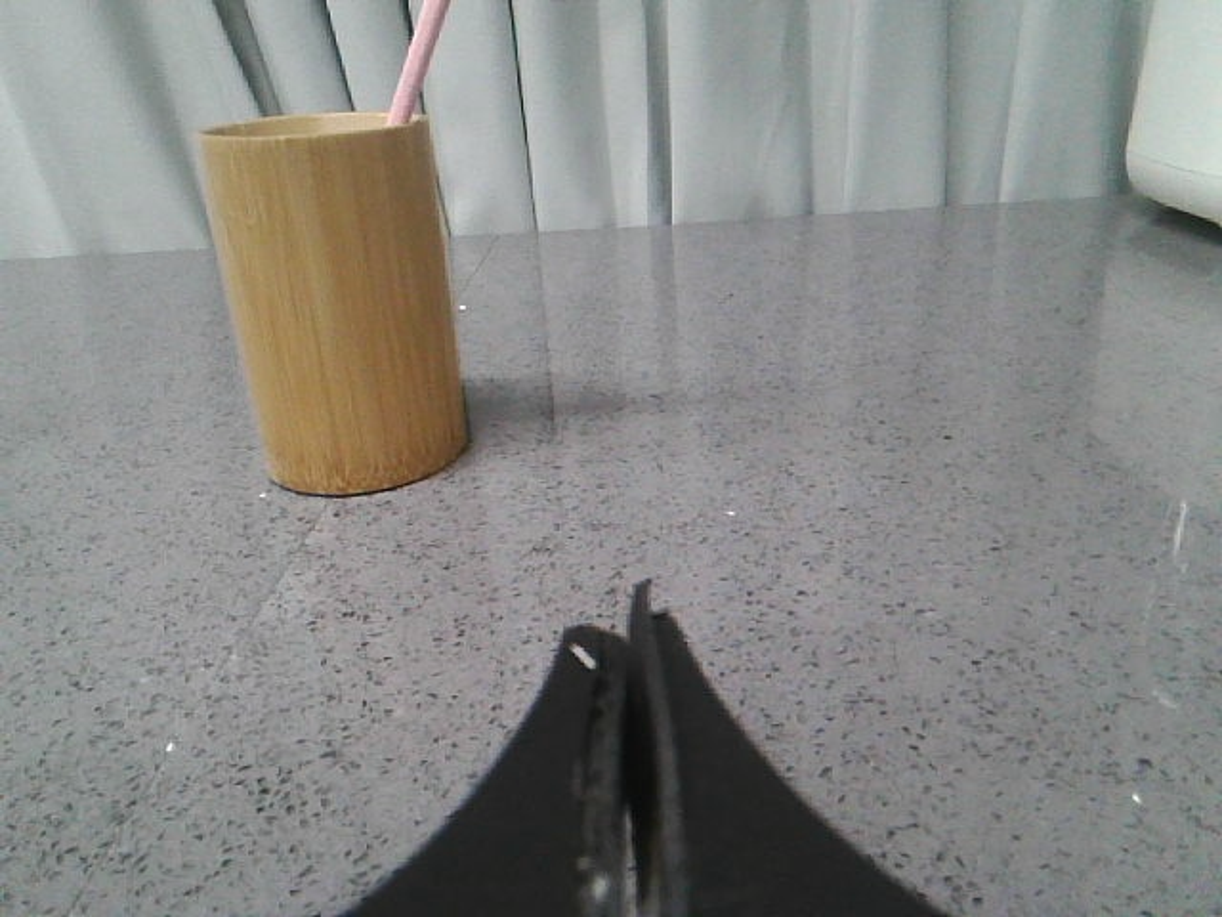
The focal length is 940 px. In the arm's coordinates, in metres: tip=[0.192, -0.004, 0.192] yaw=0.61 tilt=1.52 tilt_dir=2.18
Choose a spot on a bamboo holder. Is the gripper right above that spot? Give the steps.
Bamboo holder: pixel (325, 214)
Going straight down, the gripper lands: below the image
Error right in the image ≈ -0.094 m
Error up in the image ≈ 0.220 m
Image right, in the arm's axes = (cos(yaw), sin(yaw)) = (cos(0.61), sin(0.61)) = (0.820, 0.573)
Image up, in the arm's axes = (-sin(yaw), cos(yaw)) = (-0.573, 0.820)
Move = error right · image right + error up · image up = -0.094 · (0.820, 0.573) + 0.220 · (-0.573, 0.820) = (-0.203, 0.127) m
Target = tip + move = (0.192, -0.004) + (-0.203, 0.127) = (-0.011, 0.123) m
Length of the move = √((-0.203)² + 0.127²) = 0.239 m
Lined up (within 0.02 m)? 0.239 ≥ 0.02, so no
